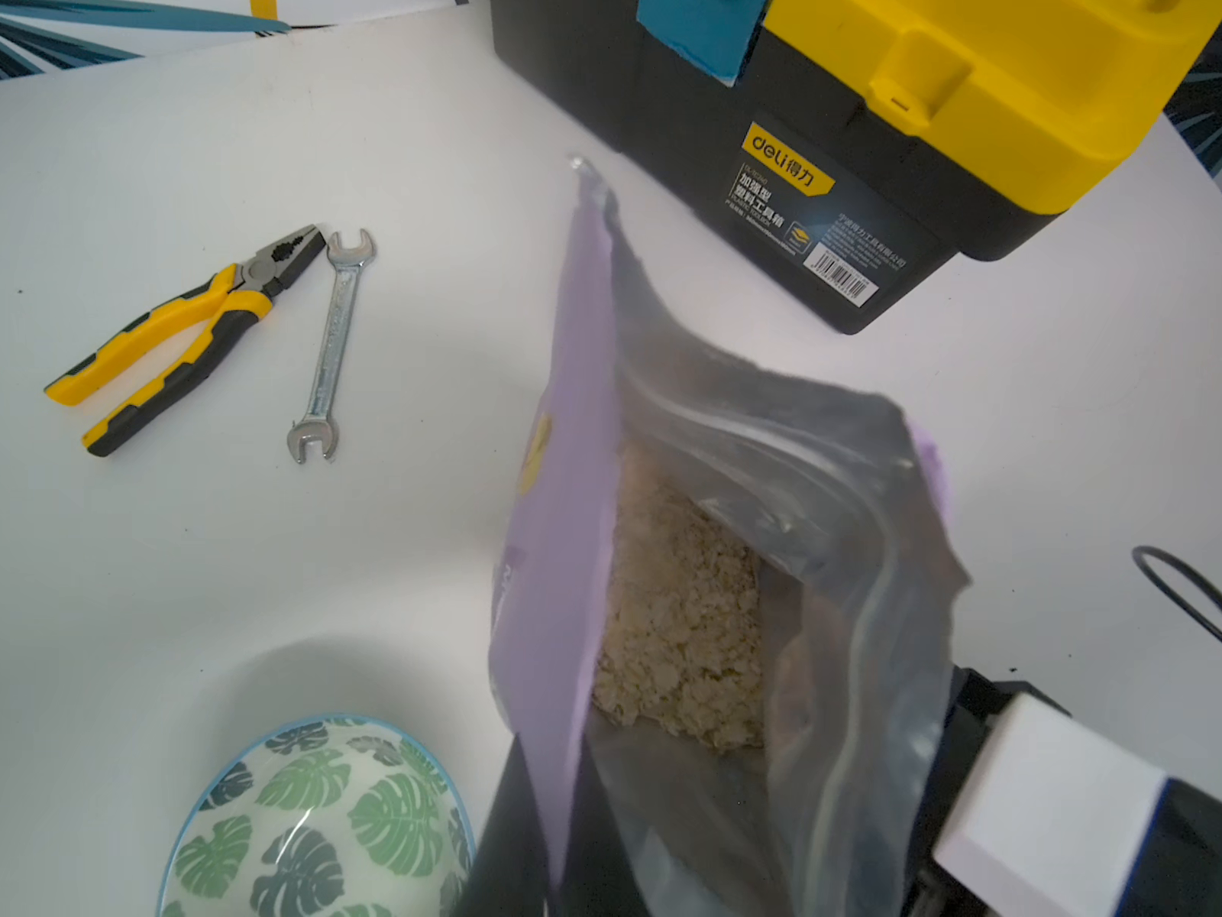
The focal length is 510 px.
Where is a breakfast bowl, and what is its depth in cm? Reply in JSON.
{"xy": [321, 818], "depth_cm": 24.2}
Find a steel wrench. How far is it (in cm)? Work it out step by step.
Position in the image: (330, 342)
Edges: (311, 445), (351, 247)
Span in pixels = sqrt((351 - 311)**2 + (445 - 247)**2) = 202 px
Actual span ~ 12.6 cm
Distance from the camera = focal length * actual span / span in pixels = 510 * 12.6 / 202 = 31.8 cm
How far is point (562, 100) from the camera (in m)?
0.371
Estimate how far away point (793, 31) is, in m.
0.223
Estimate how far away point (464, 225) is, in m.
0.351
